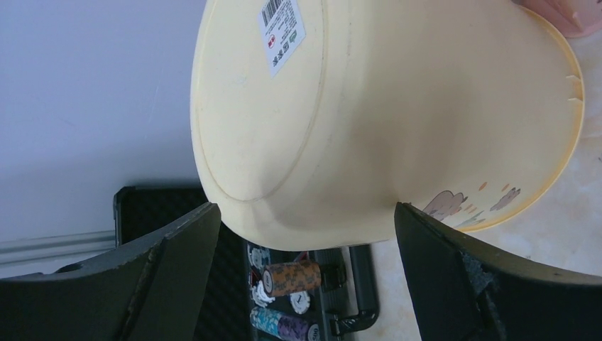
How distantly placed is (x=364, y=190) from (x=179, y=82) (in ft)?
1.128

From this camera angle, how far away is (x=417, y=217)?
0.395ft

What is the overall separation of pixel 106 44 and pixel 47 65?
6.3cm

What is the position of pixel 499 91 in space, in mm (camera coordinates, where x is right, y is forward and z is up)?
(95, 149, 39)

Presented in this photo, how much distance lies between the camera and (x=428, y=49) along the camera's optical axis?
11.4 cm

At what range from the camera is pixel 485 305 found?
7.3cm

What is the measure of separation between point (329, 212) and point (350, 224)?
16mm

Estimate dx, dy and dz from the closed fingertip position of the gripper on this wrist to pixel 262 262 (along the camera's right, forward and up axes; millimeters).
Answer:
(-75, 379, -139)

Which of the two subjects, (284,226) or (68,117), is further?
(68,117)

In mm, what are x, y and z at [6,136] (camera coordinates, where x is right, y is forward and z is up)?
(-355, 359, 40)

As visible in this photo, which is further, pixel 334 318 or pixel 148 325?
pixel 334 318

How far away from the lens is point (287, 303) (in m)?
0.469

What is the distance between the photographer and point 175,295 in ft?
0.329

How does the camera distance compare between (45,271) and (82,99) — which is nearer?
(82,99)

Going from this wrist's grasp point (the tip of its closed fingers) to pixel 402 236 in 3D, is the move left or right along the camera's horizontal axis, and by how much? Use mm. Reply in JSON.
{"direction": "right", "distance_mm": 43}

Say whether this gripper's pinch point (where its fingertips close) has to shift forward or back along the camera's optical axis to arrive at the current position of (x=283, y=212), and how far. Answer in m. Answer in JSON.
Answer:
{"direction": "back", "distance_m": 0.022}

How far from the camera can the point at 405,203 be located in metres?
0.141

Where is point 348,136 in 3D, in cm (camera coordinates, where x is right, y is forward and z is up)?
(1.5, 10.7, 1.2)

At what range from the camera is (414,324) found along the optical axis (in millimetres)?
364

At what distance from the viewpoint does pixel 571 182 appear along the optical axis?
0.825 ft

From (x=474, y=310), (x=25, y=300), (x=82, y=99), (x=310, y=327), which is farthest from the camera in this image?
(x=310, y=327)

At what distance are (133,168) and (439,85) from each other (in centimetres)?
48.0

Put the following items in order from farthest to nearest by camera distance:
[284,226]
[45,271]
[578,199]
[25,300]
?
[45,271], [578,199], [284,226], [25,300]

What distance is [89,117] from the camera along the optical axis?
379 millimetres

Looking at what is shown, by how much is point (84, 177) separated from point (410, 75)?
50.6cm

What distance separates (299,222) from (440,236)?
56 millimetres

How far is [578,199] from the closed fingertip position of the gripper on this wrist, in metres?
0.244
